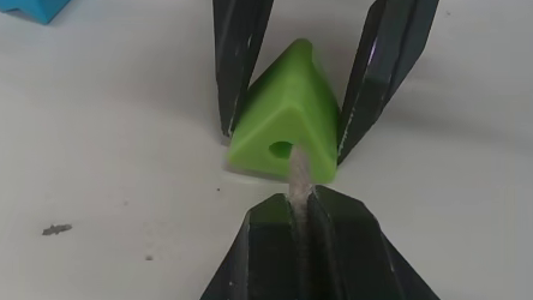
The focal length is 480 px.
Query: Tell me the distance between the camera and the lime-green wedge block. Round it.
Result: roughly 5 inches
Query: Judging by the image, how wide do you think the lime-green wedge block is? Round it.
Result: roughly 1 inch
